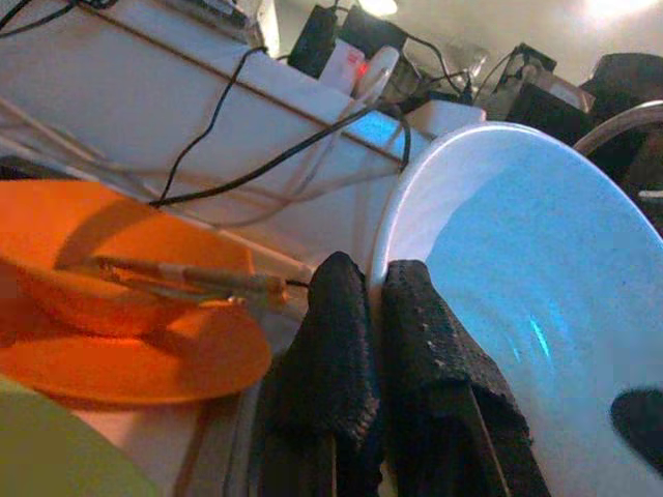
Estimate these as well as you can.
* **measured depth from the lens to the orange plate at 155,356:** 27.9 cm.
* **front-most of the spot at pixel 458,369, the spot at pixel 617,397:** The spot at pixel 458,369.
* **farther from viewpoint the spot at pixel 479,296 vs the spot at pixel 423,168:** The spot at pixel 479,296.
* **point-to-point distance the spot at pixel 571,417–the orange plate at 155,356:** 24.2 cm.
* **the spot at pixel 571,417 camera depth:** 16.7 cm.
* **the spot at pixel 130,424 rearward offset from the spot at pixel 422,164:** 12.2 cm.
